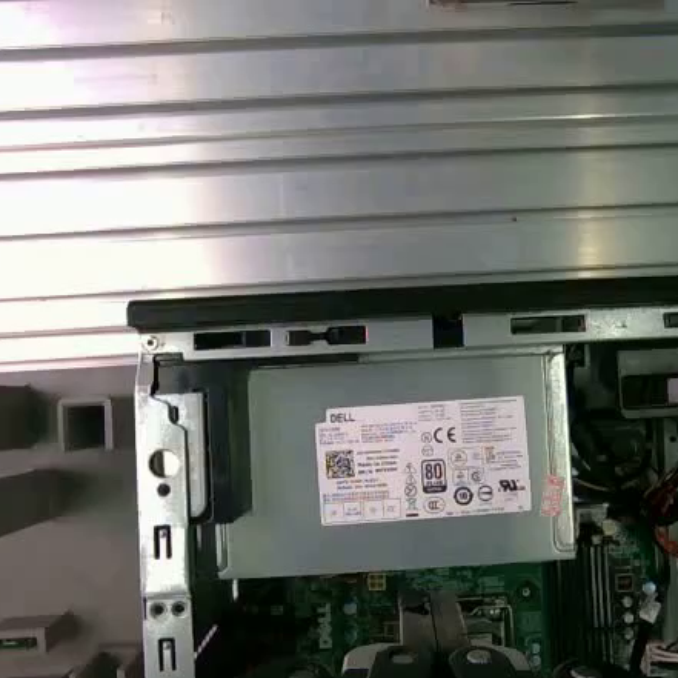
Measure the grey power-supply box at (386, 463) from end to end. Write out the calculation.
True size: about 11.6 cm
Edges: (252, 472), (568, 453)
Apparent size = sqrt((568 - 252)^2 + (472 - 453)^2) = 317 px
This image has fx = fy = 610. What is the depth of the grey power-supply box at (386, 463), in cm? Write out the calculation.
Depth = focal length * true size / apparent size = 610 * 11.6 / 317 = 22.3 cm
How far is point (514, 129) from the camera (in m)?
0.390
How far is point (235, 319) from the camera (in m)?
0.212
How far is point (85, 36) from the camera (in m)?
0.385
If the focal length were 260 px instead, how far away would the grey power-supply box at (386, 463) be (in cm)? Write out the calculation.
Depth = focal length * true size / apparent size = 260 * 11.6 / 317 = 9.5 cm
